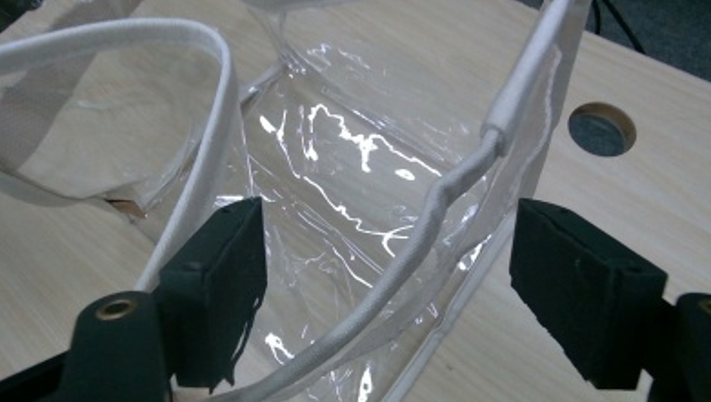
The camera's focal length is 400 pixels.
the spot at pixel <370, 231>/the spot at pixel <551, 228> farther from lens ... The spot at pixel <370, 231>.
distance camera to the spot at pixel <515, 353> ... 0.257 m.
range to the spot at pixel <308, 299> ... 0.283 m.
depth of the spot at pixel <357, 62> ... 0.356 m.
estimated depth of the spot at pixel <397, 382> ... 0.258 m.
